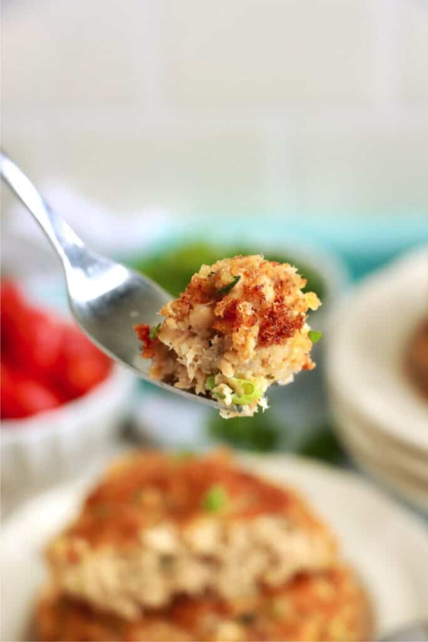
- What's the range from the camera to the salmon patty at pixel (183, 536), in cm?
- About 37.9 centimeters.
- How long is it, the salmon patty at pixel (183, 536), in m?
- Estimated 0.080 meters.
